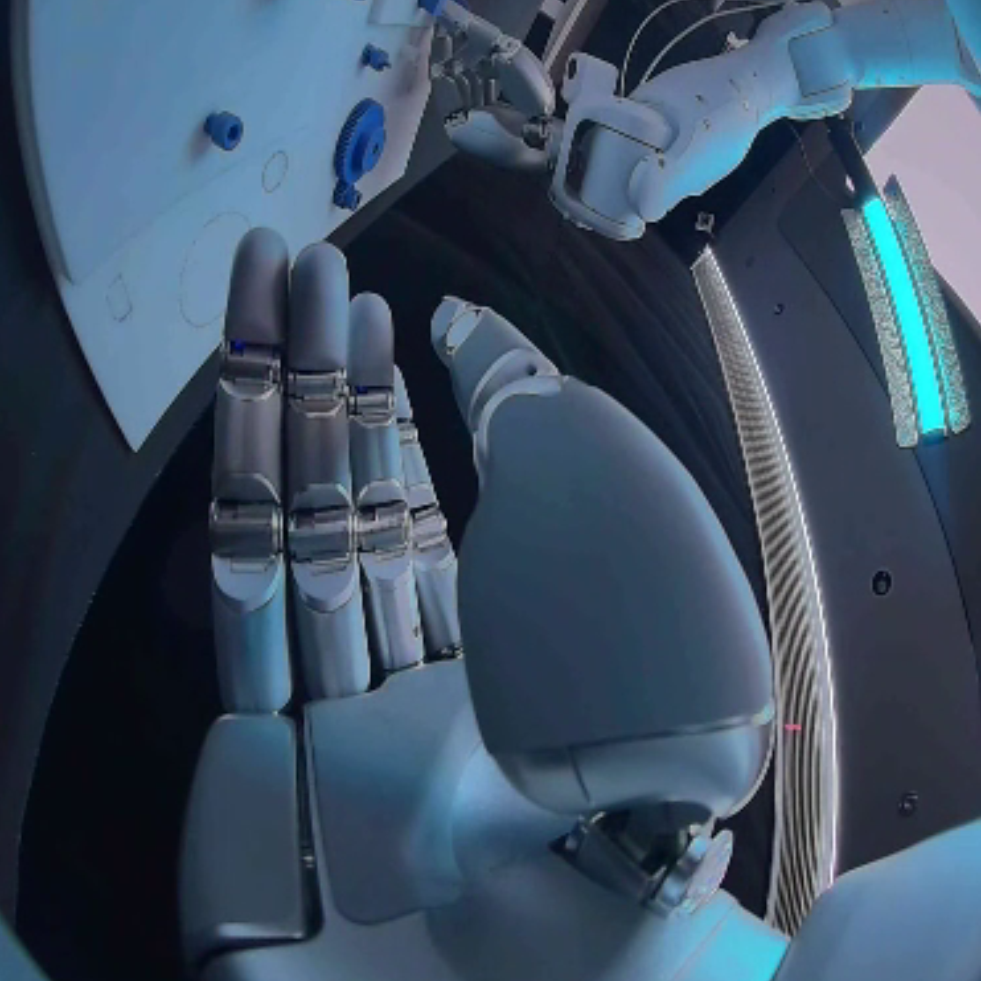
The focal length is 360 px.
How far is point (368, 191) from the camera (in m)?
0.337
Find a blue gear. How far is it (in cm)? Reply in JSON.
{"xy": [360, 144], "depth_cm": 23.6}
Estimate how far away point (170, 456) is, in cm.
20.9
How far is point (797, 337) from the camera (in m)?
1.719
